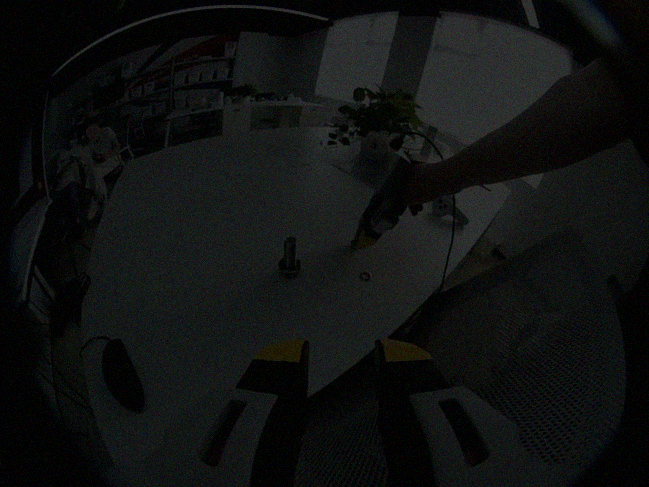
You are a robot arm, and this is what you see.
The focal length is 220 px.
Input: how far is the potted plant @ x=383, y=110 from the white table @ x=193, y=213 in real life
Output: Just about 0.884 metres.
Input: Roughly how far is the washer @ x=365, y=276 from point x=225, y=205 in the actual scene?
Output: About 0.362 metres apart.
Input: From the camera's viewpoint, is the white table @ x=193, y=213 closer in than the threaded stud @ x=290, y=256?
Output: No.
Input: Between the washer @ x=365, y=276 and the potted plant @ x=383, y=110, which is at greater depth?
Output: The potted plant is the farther one.
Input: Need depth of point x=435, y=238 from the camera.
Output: 0.512 metres, roughly.
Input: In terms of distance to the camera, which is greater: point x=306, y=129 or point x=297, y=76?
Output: Point x=297, y=76 is farther.
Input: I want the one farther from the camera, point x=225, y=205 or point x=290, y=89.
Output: It's point x=290, y=89.
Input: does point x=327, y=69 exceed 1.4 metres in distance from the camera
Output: Yes.
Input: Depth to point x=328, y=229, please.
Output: 0.454 metres, roughly.
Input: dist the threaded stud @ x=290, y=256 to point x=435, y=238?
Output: I'd say 0.375 metres.
